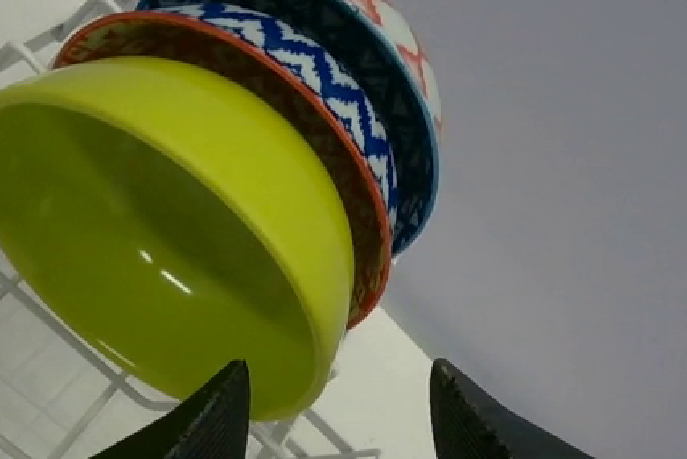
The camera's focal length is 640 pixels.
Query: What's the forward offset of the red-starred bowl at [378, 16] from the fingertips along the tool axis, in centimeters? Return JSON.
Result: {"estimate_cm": 8.9}
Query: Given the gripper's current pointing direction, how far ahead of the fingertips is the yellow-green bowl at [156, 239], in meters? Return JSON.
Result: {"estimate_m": 0.065}
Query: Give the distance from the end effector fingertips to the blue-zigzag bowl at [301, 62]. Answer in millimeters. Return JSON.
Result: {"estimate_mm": 73}
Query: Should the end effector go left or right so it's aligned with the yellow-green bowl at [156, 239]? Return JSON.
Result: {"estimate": "left"}
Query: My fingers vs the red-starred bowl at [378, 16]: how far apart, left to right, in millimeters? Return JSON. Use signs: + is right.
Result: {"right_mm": 11}
